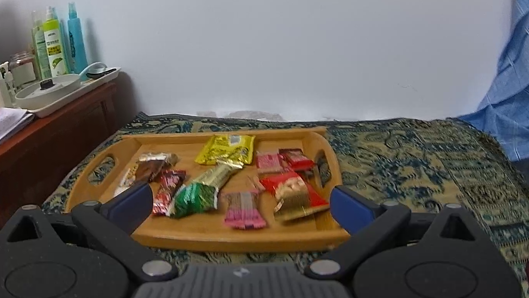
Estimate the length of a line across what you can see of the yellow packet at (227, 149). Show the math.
Actual size ≈ 8.3 cm
Edge pixels: (202, 148), (253, 151)
Apparent size = √((253 − 202)² + (151 − 148)²) = 51 px
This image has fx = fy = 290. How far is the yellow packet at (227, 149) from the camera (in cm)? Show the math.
Distance = focal length × actual size ÷ apparent size = 290 × 8.3 ÷ 51 = 47.2 cm
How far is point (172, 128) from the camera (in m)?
0.567
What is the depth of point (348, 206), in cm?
10.6
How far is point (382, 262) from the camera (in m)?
0.055
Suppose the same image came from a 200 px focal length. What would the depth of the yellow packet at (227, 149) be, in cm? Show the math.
Distance = focal length × actual size ÷ apparent size = 200 × 8.3 ÷ 51 = 32.5 cm
